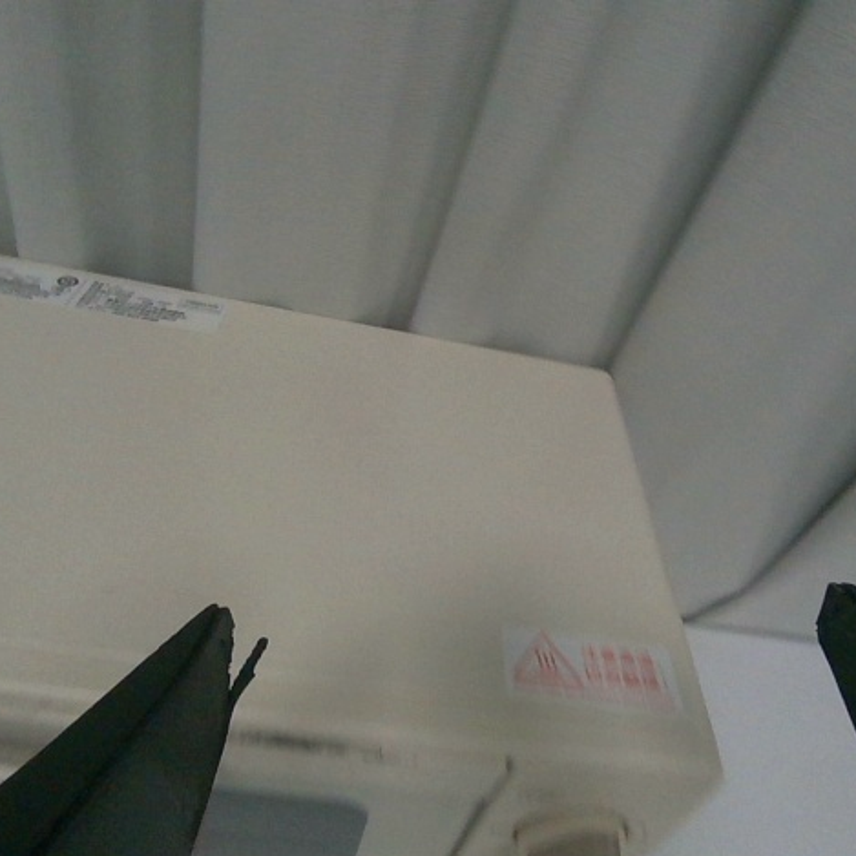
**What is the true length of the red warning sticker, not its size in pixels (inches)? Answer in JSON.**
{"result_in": 2.2}

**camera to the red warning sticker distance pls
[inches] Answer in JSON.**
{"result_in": 8.7}

